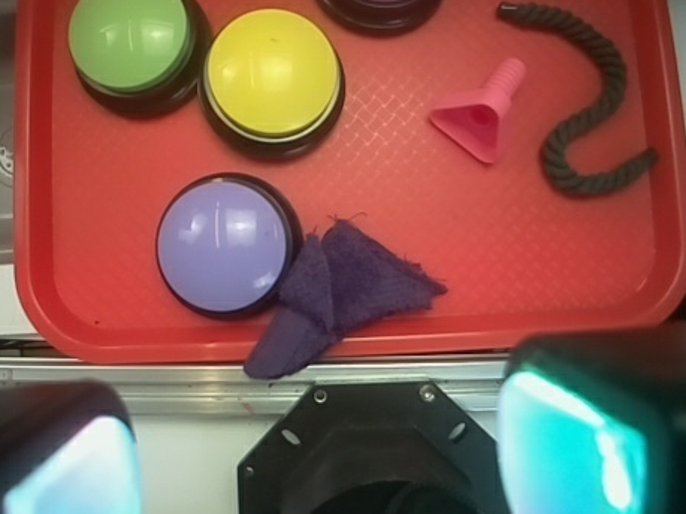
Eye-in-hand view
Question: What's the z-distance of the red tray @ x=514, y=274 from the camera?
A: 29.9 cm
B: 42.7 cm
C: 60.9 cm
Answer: A

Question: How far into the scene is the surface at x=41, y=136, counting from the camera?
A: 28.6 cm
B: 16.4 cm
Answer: A

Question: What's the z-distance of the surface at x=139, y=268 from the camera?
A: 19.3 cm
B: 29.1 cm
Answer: B

